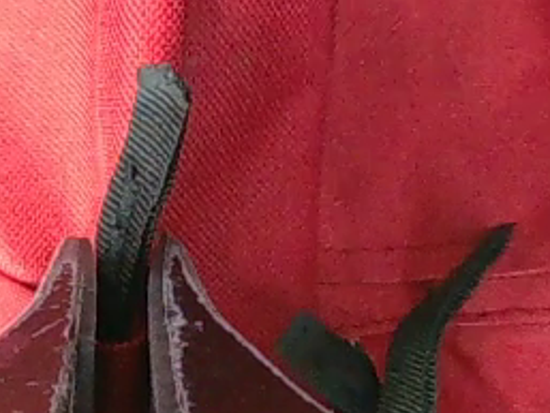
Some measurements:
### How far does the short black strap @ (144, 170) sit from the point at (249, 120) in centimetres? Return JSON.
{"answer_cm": 4}

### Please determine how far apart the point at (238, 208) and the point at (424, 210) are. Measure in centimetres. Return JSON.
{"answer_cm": 5}

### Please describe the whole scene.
This is a close-up of red woven fabric with some stitched seams. Two worn gripper jaws reach in from the bottom left, with a dark ribbed strap standing up between them. More dark strap pieces lie on the fabric at the lower right.

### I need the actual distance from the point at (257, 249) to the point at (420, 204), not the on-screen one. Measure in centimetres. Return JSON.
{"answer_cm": 5}

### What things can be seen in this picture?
Dark woven straps, red fabric with stitched seams, and the two worn jaws of a gripper.

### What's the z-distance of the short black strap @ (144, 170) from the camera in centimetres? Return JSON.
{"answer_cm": 12}

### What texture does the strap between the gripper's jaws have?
Fine ribbed lines across it

